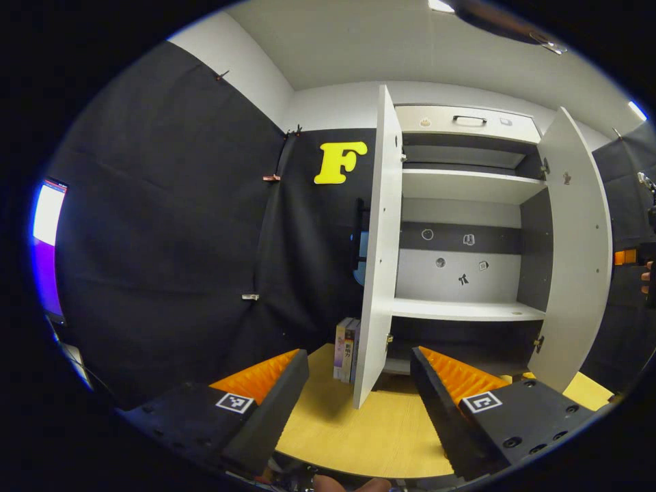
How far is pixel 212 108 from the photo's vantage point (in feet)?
2.25

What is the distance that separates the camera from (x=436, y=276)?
759mm

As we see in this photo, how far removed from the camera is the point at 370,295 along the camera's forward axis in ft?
1.08

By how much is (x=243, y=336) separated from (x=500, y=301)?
1185 millimetres

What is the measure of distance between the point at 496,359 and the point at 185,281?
1.15 m

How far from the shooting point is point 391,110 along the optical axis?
1.382 ft

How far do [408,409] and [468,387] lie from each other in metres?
0.59

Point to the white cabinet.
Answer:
(462,311)

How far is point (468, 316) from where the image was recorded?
1.501 feet

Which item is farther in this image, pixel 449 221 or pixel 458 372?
pixel 449 221

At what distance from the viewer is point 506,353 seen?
0.48 meters

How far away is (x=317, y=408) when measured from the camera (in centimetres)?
43.7

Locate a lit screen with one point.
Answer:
(46, 239)

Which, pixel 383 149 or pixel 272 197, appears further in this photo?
pixel 272 197

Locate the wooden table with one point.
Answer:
(366, 437)

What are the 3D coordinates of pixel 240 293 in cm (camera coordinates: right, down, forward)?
(-42.8, 25.5, 98.0)

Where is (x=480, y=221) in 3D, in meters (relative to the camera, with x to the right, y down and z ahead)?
(0.592, -0.113, 0.704)

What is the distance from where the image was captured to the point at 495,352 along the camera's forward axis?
1.687ft

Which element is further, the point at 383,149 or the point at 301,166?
the point at 301,166

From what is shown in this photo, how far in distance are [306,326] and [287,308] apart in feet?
0.47
